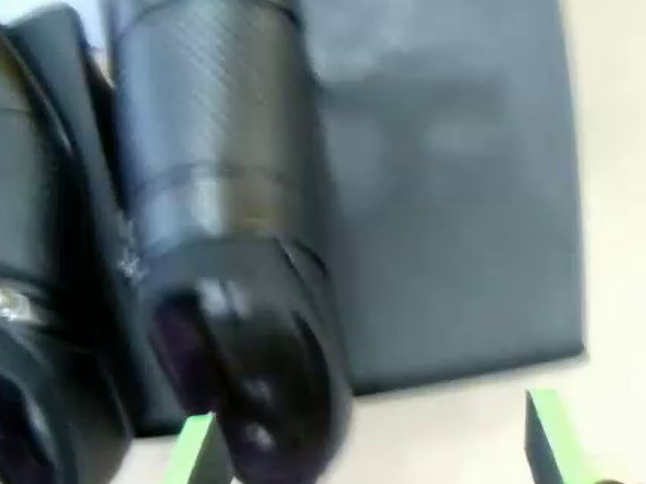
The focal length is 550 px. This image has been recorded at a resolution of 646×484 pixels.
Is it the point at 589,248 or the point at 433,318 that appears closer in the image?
the point at 433,318

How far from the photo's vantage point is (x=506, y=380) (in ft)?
1.111

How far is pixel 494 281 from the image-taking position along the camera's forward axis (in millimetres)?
262

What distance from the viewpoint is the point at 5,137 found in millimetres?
216

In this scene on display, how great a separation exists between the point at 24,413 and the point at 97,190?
0.374 ft

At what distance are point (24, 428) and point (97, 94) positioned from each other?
6.53 inches

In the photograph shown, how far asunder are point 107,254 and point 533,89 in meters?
0.222

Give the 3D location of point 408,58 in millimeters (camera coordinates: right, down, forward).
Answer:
(37, -81, 231)

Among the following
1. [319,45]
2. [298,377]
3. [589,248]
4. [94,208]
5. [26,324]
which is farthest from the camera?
[589,248]

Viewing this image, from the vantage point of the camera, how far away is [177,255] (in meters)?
0.155

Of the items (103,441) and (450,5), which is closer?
(450,5)

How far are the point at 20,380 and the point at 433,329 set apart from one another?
19.8cm

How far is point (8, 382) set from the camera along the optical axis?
21.5cm

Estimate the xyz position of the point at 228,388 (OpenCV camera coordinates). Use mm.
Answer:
(-29, 45, 164)

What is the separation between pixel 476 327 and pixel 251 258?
158 mm

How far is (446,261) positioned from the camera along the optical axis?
261 millimetres

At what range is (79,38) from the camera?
241 mm

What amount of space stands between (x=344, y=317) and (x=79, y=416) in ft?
0.456

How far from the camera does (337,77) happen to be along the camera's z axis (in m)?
0.237

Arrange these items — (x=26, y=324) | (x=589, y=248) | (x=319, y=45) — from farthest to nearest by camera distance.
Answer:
(x=589, y=248) > (x=319, y=45) > (x=26, y=324)

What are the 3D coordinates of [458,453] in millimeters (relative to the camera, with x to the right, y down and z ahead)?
(90, 144, 347)

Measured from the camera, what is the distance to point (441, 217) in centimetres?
25.4
